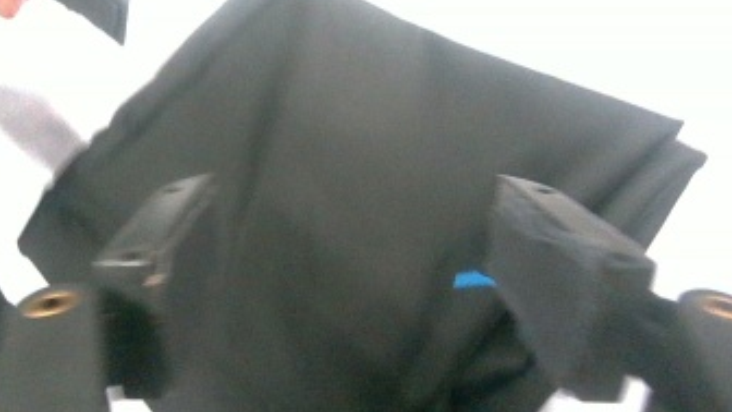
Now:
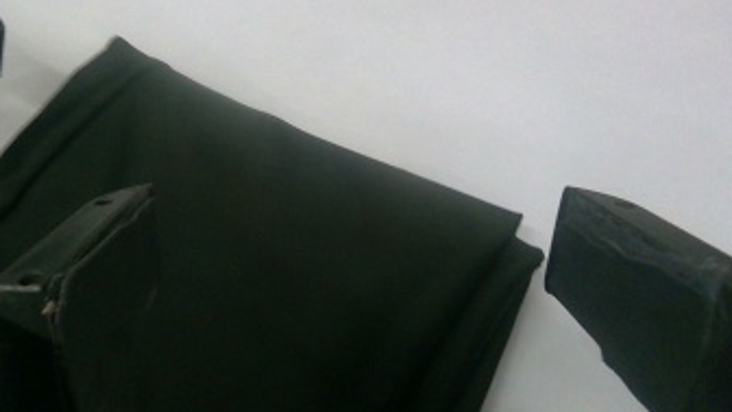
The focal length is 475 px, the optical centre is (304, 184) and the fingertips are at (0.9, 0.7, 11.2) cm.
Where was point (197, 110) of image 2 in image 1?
[352, 24]
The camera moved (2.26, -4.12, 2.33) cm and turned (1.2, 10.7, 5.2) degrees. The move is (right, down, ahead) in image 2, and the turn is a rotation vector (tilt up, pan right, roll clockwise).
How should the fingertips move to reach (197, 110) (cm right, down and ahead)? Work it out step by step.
In image 1: (352, 24)
Lens distortion: small
Corrected for the turn = (352, 24) rotated by (-1.2, -10.7, -5.2) degrees = (249, 35)
Disparity in y = 35 - 110 = -75 px
Pixels from centre = 35 - 184 = -149 px
Depth = (focal length * move down - pixels from centre * move ahead) / disparity = (475 * (-4.12) - (-149) * 2.33) / (-75) = (-1957 - (-347.17)) / (-75) = -1609.83 / (-75) = 21.5 cm
Right of the camera = (x - centre x) * depth / focal length = (197 - 304) * 21.5 / 475 = -4.8 cm
Down from the camera = (y - centre y) * depth / focal length = (110 - 184) * 21.5 / 475 = -3.3 cm
From the fingertips = (right, down, depth) - fingertips = (-4.8, -3.3, 21.5) - (0.9, 0.7, 11.2) = (-5.7, -4.0, 10.3) cm
Between the fingers? no
